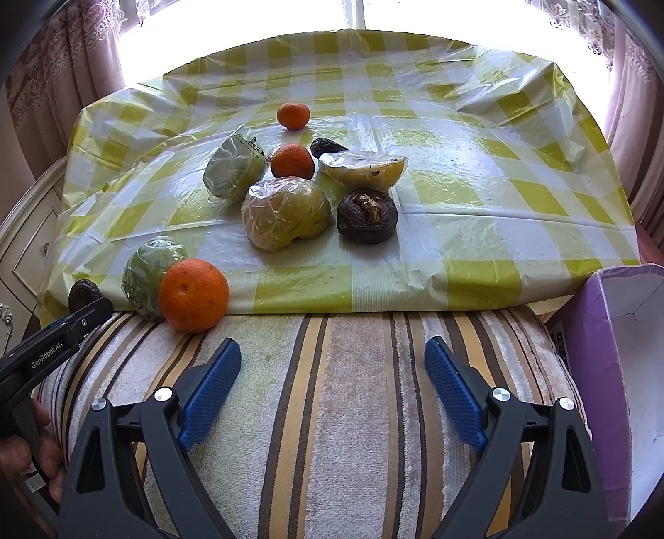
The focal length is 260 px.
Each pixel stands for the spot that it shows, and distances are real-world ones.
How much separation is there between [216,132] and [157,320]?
1.212 feet

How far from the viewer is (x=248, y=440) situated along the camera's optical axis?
7.6cm

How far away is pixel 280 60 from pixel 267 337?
0.637 metres

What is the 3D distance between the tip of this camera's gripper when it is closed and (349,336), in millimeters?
13

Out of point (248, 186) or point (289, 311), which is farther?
point (248, 186)

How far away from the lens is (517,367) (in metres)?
0.102

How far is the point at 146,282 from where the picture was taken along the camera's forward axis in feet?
0.413

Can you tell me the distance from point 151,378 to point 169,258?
76mm

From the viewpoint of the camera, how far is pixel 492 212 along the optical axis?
6.87 inches

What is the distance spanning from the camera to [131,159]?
34.8 cm

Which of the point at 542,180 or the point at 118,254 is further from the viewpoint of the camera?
the point at 542,180

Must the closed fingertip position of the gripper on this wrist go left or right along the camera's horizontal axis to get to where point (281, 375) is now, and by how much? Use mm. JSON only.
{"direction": "left", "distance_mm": 23}

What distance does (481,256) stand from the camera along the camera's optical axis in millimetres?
148

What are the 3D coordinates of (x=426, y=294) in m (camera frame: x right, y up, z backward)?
(0.052, -0.012, -0.137)

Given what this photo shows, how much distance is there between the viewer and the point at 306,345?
11.5 centimetres

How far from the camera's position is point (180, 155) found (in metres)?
0.318

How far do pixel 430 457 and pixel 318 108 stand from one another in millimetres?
468

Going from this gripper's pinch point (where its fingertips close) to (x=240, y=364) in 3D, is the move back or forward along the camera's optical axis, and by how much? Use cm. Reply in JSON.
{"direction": "back", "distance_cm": 2.4}

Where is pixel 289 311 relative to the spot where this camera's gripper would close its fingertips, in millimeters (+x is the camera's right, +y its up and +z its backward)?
(-26, 16, -8)

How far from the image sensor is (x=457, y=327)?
0.127m

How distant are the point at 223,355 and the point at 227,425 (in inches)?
1.15

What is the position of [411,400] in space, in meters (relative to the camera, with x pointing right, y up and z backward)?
(0.031, -0.050, -0.089)

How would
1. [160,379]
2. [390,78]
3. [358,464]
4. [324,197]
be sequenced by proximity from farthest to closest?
[390,78] → [324,197] → [160,379] → [358,464]

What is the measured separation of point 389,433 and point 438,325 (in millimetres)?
69

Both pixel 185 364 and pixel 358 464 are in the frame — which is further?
pixel 185 364

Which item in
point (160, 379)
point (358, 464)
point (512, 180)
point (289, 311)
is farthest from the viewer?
point (512, 180)

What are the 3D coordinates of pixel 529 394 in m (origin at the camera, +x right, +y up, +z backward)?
(0.097, -0.059, -0.088)
